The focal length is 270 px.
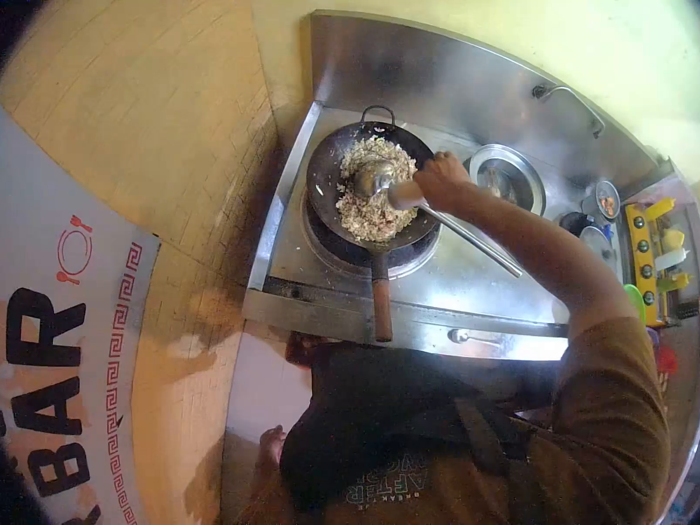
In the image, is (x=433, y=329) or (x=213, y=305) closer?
(x=433, y=329)

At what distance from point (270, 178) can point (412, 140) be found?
0.735 metres

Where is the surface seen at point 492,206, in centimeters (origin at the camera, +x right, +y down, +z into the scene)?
(19.2, -7.6, 32.4)

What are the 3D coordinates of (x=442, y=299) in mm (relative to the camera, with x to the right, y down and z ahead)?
(246, 101, 687)

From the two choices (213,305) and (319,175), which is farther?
(213,305)

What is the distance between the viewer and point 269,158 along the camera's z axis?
1115mm

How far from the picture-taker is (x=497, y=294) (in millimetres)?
702

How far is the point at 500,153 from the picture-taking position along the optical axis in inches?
27.71

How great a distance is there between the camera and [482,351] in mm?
615

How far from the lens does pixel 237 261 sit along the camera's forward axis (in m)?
1.055

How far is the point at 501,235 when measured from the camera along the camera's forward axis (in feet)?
1.067

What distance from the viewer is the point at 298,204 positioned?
2.416ft

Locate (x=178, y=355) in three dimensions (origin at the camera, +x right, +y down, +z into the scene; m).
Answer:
(-0.542, 0.290, 0.682)

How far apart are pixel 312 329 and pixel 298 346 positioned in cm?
38.3

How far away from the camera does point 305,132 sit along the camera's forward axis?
777 mm

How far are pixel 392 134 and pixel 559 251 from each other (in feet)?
1.857

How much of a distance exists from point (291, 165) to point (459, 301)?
2.004 ft

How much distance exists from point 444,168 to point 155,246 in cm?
65.7

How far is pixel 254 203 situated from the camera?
1.119 m

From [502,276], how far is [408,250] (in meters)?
0.328
